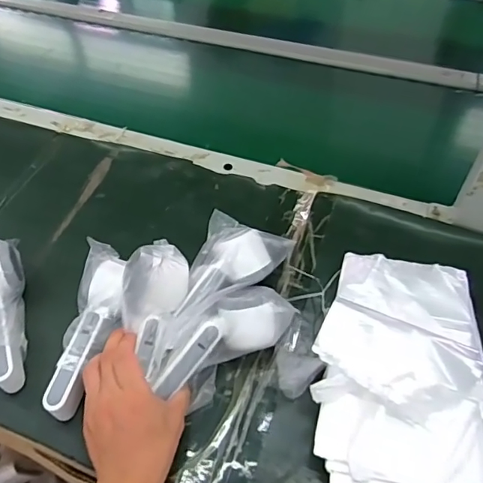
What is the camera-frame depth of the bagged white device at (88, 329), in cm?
50.0
